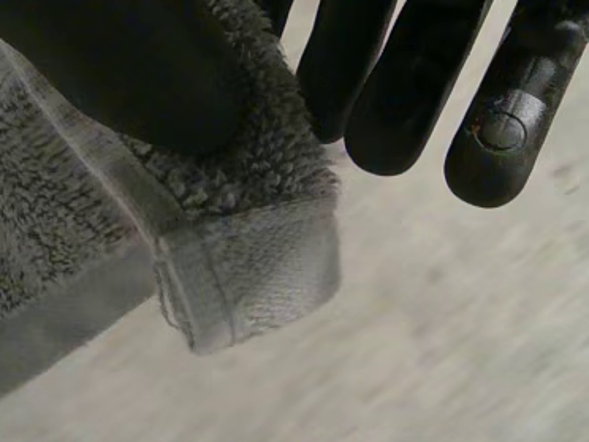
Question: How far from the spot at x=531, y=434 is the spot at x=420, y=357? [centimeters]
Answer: 13.6 centimeters

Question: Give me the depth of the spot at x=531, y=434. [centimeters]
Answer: 61.8 centimeters

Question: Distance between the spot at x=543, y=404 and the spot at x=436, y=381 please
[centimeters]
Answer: 11.7 centimeters

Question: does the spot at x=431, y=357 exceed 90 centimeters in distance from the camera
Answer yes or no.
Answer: No

